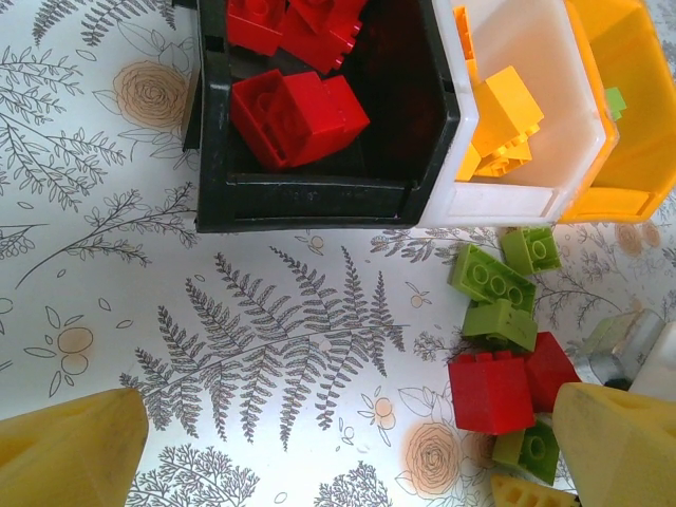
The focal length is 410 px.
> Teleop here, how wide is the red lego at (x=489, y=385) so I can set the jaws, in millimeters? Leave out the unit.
43
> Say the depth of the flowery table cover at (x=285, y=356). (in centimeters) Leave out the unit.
21.2
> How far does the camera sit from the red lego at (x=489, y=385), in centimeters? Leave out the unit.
22.7
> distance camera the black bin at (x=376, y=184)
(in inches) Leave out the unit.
8.2
